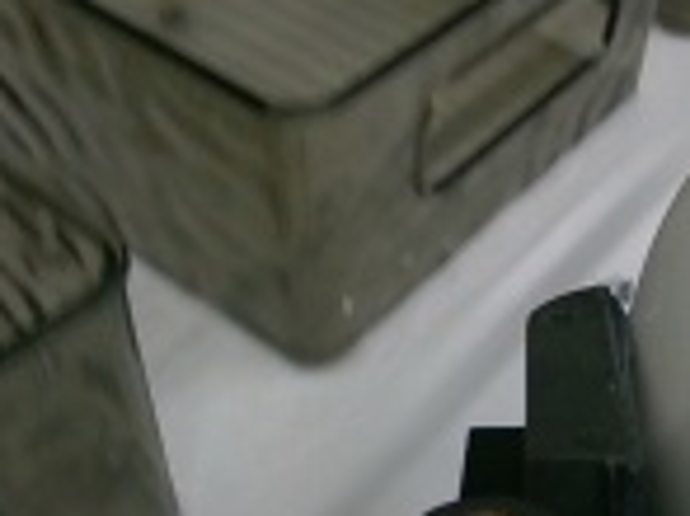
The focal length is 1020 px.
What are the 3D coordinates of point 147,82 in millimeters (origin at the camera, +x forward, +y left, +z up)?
(212, 36, 34)

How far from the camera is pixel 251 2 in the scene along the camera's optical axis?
345 millimetres

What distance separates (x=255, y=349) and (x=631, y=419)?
175mm

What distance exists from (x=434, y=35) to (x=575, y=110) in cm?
8.7

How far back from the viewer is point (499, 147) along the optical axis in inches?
9.98

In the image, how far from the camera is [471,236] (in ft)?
0.88

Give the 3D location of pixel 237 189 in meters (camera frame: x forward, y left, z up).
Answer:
(0.214, 0.020, 0.013)

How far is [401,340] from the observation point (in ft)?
0.82

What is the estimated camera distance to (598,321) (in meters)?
0.10

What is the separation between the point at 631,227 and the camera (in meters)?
0.28

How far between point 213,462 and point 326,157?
0.242 feet

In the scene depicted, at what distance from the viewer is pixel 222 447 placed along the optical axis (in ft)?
0.76

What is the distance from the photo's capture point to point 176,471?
0.748 ft

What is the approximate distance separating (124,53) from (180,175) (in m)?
0.03

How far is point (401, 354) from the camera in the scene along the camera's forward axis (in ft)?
0.81

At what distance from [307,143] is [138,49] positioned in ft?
0.12

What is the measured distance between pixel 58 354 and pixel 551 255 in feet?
0.47

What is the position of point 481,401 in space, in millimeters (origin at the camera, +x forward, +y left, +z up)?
(237, -32, -34)
